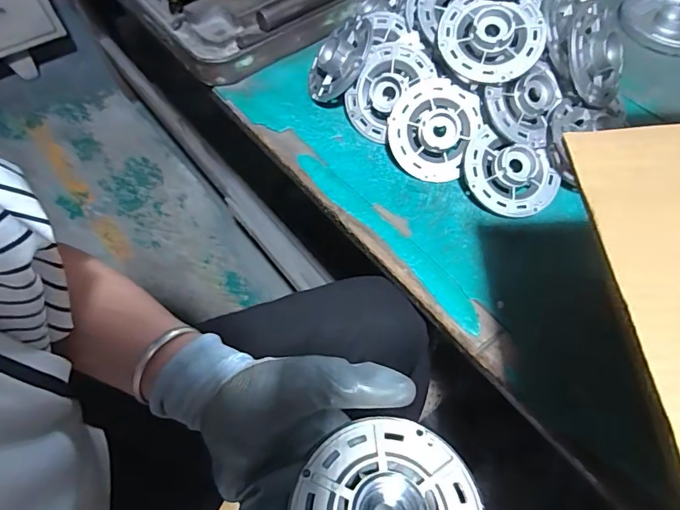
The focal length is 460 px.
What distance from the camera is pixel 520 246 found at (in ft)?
1.59

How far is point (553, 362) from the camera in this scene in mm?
420

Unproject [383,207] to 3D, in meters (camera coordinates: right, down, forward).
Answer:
(0.049, -0.053, 0.515)

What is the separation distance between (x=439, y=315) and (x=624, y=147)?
232 millimetres

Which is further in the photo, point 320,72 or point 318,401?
point 320,72

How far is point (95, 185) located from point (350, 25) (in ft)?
3.77

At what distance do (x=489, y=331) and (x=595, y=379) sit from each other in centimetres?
9.8

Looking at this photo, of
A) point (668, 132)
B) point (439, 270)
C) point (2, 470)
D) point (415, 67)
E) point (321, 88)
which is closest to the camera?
point (2, 470)

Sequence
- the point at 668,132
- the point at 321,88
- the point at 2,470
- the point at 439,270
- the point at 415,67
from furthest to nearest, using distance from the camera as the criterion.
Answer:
the point at 321,88 → the point at 415,67 → the point at 439,270 → the point at 668,132 → the point at 2,470

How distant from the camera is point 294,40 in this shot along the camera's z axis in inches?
25.28

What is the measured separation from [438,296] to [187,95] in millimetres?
1357

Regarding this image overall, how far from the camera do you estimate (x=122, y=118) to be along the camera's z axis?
5.221 feet

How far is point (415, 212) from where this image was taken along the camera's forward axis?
1.677ft

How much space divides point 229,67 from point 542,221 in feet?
1.41

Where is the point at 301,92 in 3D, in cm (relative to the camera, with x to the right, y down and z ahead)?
(-5.0, -21.3, 61.0)

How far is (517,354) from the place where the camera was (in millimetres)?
430

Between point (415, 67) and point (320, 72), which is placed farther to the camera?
point (320, 72)

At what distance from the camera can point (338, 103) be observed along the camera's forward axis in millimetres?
595

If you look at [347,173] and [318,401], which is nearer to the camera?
[318,401]

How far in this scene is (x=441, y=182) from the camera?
0.53m

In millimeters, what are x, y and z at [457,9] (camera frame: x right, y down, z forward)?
(130, -269, 506)

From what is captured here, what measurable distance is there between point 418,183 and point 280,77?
253mm

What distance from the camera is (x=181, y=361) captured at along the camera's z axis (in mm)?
310
